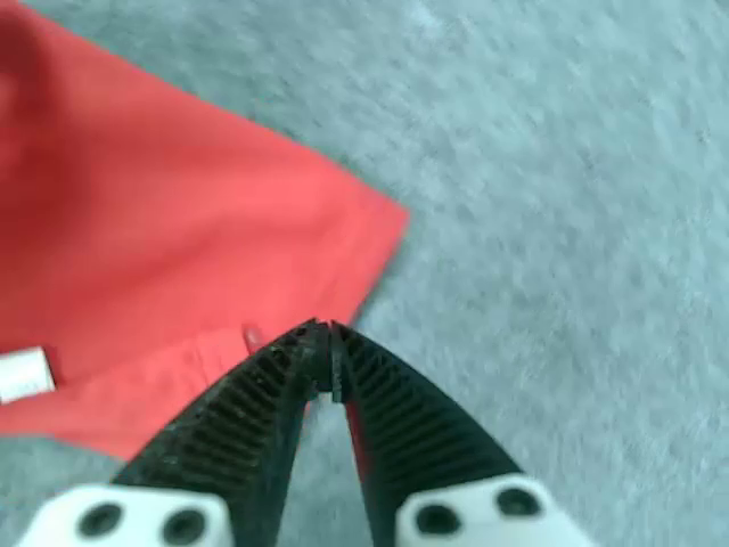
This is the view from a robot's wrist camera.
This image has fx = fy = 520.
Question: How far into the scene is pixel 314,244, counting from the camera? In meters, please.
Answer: 0.222 m

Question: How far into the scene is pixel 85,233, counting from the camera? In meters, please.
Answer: 0.194 m

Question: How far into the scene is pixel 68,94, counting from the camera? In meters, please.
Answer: 0.185 m

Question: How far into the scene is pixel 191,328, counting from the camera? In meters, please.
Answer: 0.211 m

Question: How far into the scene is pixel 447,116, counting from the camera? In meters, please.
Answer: 0.242 m

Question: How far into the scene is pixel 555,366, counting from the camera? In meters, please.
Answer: 0.265 m

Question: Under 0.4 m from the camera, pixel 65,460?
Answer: yes

